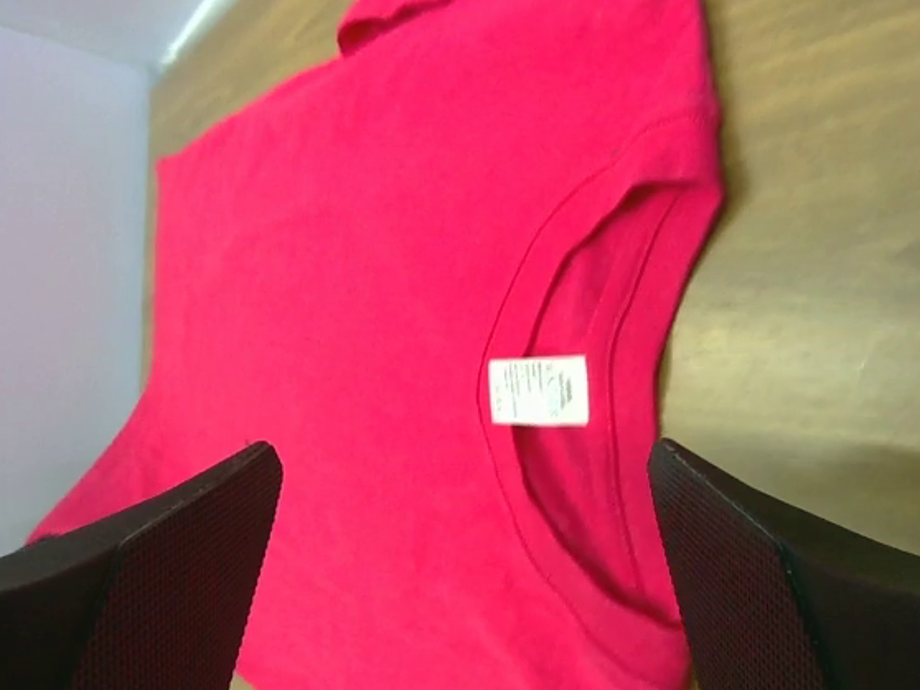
Q: Are the gripper and the red cloth @ column 487, row 185 aligned to within 22 mm?
A: No.
Q: tcp to the red cloth @ column 487, row 185 along the approach axis, how far
I need it in millimetres. Digits only.
A: 158
